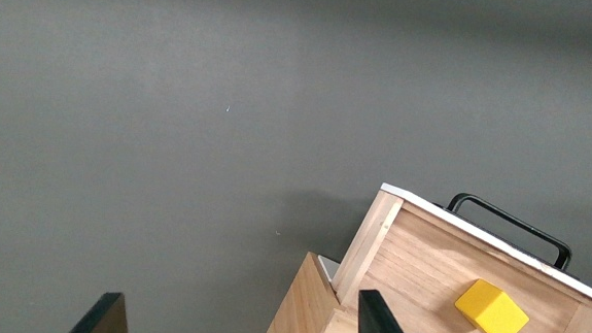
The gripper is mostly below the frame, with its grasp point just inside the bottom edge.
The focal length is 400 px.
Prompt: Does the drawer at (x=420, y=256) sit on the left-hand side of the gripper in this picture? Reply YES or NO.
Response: NO

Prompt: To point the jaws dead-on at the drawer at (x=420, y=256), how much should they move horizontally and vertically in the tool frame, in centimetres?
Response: right by 20.3 centimetres, down by 8.2 centimetres

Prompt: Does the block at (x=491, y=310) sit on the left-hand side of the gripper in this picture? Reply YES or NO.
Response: NO

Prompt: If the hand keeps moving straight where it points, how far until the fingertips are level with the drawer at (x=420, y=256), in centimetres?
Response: 33.6 centimetres

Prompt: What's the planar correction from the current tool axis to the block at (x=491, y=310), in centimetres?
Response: right by 27.7 centimetres, down by 13.8 centimetres

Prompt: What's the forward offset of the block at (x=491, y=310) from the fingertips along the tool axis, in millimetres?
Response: 300 millimetres

